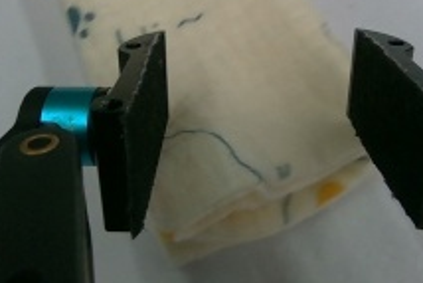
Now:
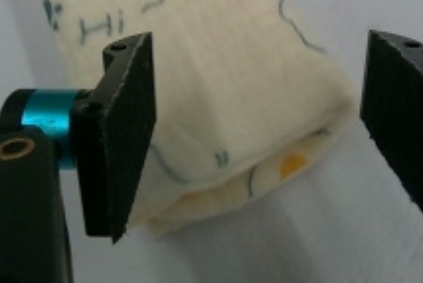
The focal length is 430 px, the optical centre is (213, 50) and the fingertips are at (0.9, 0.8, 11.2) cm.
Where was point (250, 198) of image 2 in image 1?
[284, 225]
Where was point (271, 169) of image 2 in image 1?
[309, 195]
